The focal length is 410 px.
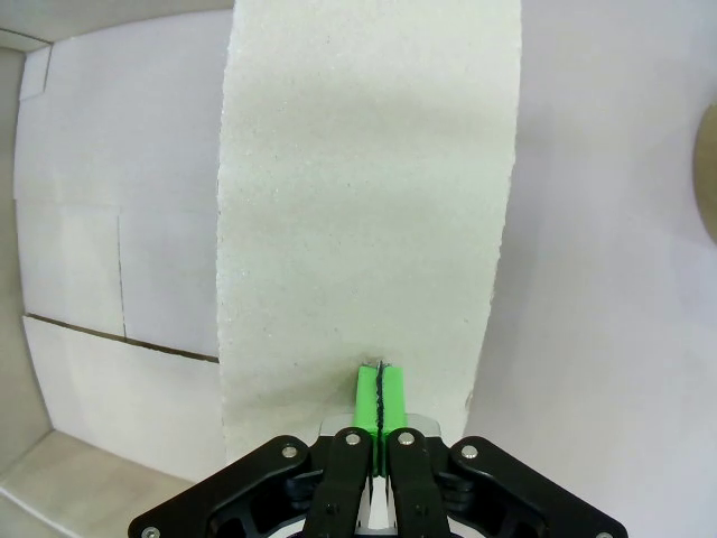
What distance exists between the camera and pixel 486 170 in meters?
0.122

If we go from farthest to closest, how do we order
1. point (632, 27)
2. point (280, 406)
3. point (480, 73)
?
point (632, 27)
point (280, 406)
point (480, 73)

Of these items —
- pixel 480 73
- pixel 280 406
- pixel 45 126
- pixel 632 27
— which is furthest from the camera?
pixel 45 126

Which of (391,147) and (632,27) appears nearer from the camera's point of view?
(391,147)

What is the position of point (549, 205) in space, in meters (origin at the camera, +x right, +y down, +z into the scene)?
(0.105, -0.041, 0.206)

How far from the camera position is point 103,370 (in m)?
0.266

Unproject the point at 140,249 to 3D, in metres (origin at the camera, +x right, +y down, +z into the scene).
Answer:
(-0.142, -0.020, 0.238)

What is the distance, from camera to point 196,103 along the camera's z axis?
0.211 meters

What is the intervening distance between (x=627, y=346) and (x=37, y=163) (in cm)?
44.0

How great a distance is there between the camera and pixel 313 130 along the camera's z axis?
0.392ft

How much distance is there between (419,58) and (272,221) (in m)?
0.070

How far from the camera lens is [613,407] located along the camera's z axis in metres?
0.232

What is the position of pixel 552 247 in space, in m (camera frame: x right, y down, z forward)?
(0.109, -0.018, 0.212)

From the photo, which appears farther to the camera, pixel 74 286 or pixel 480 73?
pixel 74 286

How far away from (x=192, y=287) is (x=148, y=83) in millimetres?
134

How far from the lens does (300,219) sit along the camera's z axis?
0.416 feet

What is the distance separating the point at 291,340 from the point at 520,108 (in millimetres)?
168

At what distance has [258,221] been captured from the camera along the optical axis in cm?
12.7

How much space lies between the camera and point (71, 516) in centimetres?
21.7

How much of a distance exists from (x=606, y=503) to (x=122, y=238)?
41.8 centimetres

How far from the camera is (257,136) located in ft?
0.392

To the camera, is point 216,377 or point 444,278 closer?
point 444,278

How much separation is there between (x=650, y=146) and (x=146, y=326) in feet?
1.130
